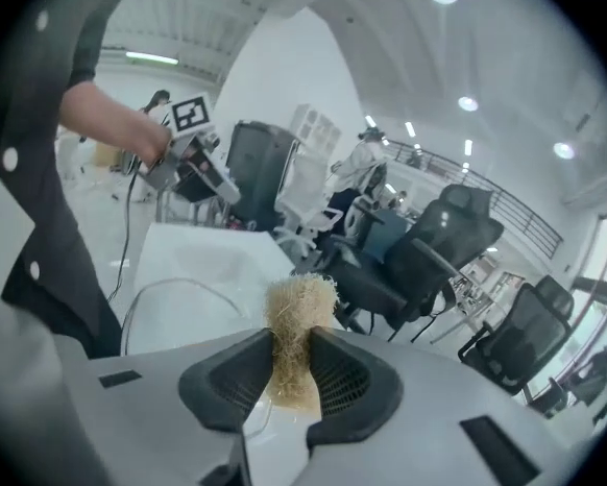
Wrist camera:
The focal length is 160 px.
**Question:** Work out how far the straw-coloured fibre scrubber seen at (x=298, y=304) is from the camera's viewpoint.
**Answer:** ~10 cm.

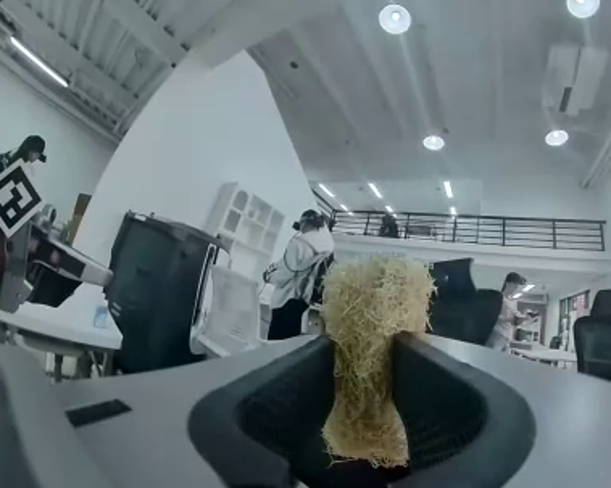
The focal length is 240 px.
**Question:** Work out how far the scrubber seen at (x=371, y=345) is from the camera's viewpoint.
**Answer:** ~10 cm.

